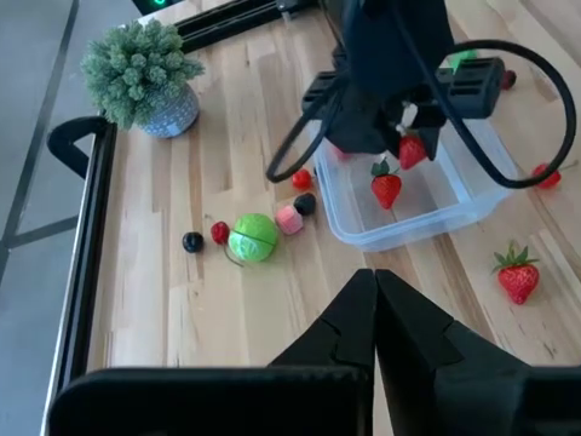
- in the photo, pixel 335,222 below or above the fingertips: Above.
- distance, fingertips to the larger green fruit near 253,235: 313 mm.
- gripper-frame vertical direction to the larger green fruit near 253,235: Down.
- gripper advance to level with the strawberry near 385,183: 302 mm.
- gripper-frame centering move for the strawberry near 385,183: 31 mm right; 47 mm down.
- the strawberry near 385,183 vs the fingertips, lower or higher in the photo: Higher.
